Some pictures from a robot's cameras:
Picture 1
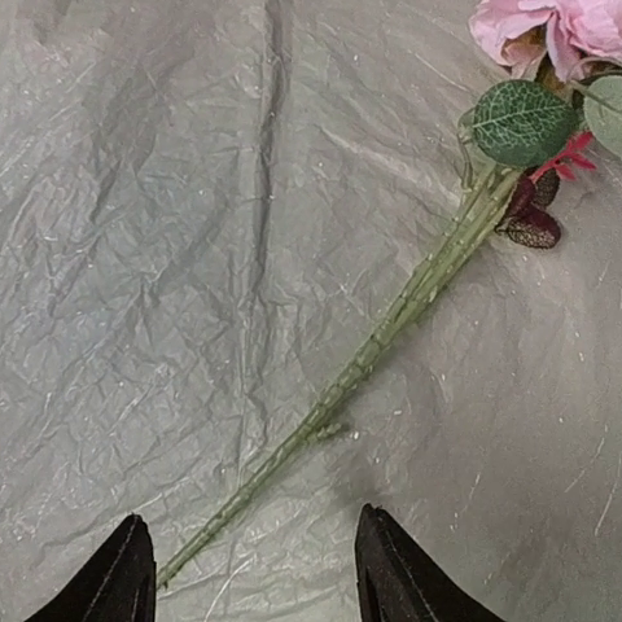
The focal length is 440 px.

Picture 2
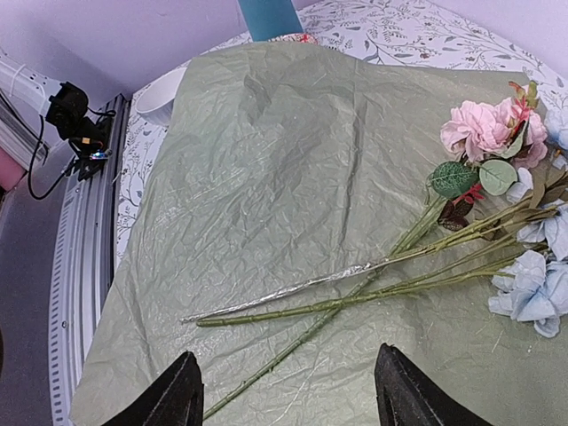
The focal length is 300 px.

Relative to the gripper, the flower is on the right.
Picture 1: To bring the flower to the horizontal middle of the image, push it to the left.
